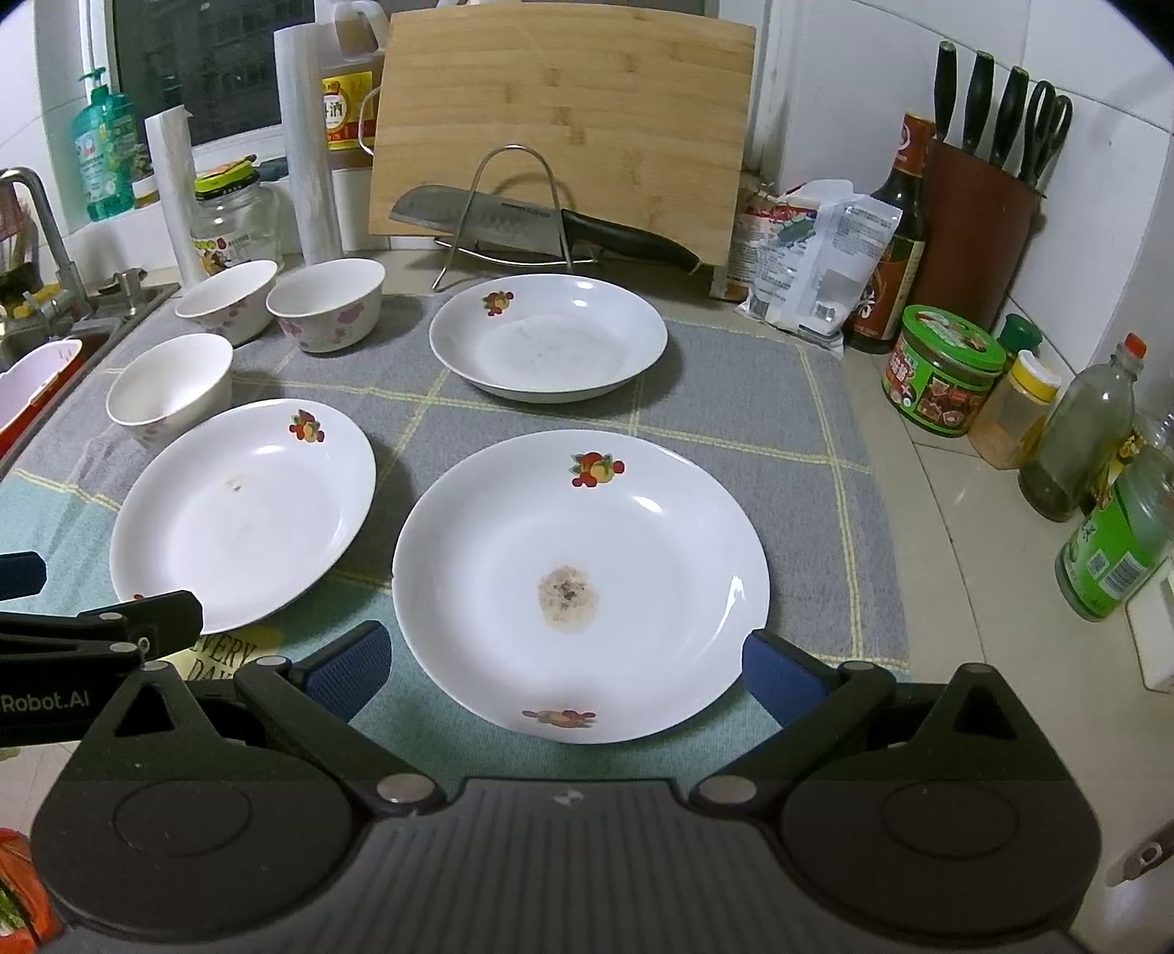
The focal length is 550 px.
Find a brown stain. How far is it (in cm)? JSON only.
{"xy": [580, 580], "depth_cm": 27.6}
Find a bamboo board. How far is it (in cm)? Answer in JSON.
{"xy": [566, 125], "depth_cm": 41.1}
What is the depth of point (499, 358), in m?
0.41
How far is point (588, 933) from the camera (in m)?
0.04
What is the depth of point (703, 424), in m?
0.37
